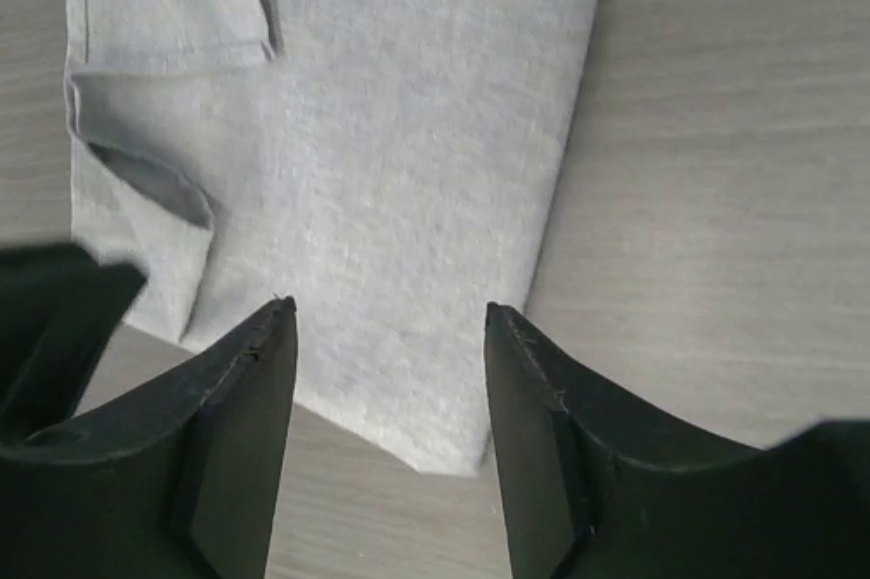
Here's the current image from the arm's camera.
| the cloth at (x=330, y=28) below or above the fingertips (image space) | above |
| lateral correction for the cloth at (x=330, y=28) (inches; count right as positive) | -1.0 |
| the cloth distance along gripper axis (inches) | 6.3 |
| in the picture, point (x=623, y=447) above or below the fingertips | below |
